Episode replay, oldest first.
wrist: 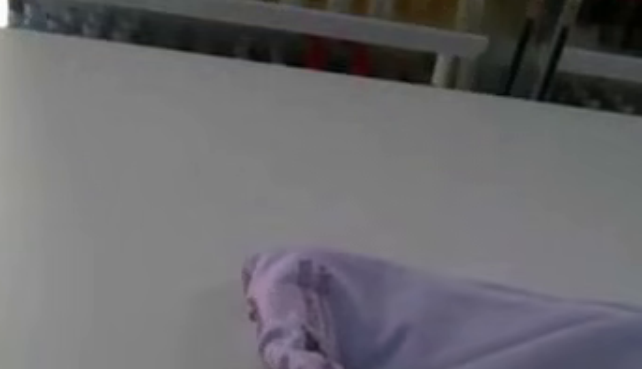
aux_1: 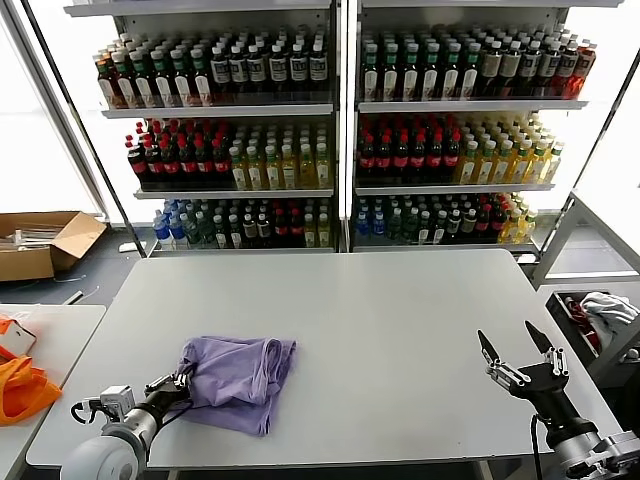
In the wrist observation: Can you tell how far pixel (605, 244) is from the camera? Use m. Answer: 0.379 metres.
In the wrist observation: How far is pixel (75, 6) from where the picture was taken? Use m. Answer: 1.196 metres.
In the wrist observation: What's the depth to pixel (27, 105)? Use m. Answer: 0.405 metres.
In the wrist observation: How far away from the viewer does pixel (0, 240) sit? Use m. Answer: 0.281 metres.
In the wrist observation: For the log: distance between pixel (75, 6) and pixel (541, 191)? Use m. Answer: 1.046 metres.
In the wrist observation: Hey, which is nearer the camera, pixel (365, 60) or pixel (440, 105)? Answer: Pixel (440, 105).
